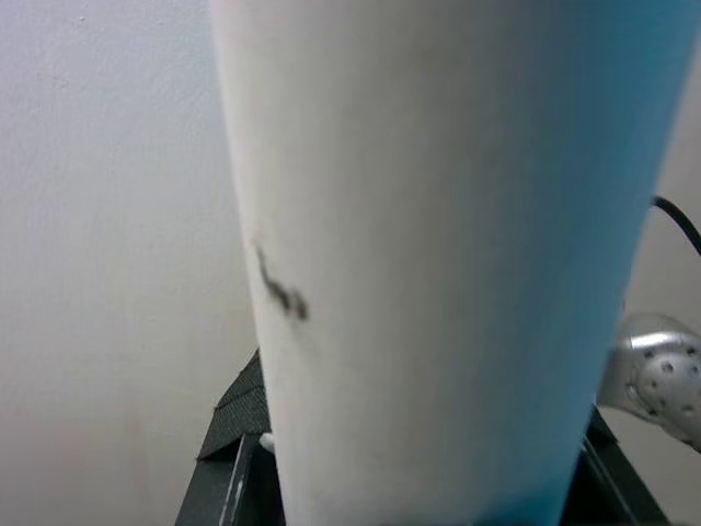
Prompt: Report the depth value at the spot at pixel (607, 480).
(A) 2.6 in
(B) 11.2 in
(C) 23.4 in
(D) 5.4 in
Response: (A) 2.6 in

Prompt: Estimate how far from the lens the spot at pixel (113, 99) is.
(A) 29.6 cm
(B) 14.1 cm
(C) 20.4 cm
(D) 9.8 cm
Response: (A) 29.6 cm

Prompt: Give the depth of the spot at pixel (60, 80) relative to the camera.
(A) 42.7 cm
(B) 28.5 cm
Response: (B) 28.5 cm

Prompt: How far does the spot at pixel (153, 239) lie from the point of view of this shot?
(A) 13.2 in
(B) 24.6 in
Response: (A) 13.2 in

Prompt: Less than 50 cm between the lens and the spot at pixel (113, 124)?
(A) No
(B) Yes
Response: (B) Yes

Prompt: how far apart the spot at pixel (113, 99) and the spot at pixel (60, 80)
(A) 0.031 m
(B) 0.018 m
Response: (A) 0.031 m

